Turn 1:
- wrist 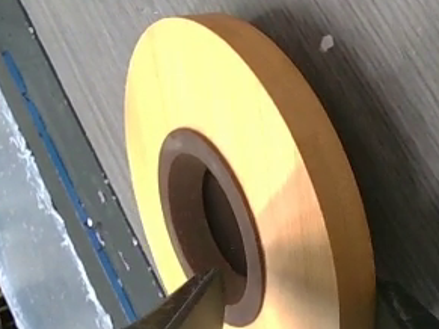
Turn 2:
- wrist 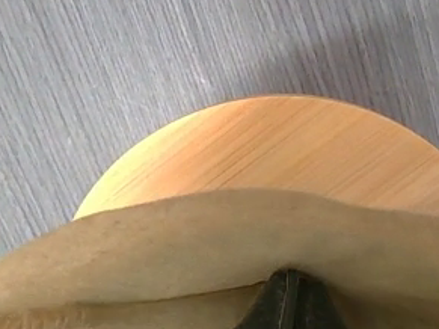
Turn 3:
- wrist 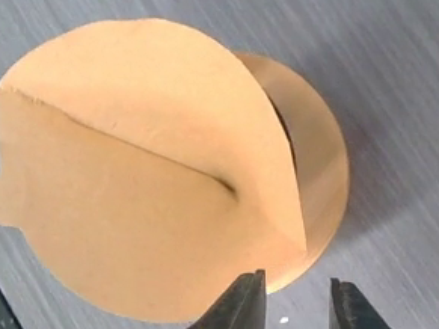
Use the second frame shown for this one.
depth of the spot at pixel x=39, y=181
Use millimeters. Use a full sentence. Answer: The distance from the camera to the spot at pixel x=39, y=181 is 300 mm.
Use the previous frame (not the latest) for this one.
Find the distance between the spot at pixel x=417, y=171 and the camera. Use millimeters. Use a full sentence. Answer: Measured from the camera, the spot at pixel x=417, y=171 is 136 mm away.
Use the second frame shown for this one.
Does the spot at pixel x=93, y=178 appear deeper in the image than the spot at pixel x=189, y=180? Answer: Yes.
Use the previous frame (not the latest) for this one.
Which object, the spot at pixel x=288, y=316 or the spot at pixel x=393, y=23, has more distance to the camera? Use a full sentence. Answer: Seen from the camera, of the spot at pixel x=288, y=316 and the spot at pixel x=393, y=23 the further one is the spot at pixel x=393, y=23.
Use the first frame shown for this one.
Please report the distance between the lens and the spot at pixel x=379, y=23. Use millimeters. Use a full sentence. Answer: The range from the camera to the spot at pixel x=379, y=23 is 133 mm.
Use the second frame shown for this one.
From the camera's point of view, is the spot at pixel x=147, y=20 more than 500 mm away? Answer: No.
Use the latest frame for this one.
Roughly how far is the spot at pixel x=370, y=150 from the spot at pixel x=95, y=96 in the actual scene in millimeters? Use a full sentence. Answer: From the spot at pixel x=370, y=150 to the spot at pixel x=95, y=96 it is 223 mm.
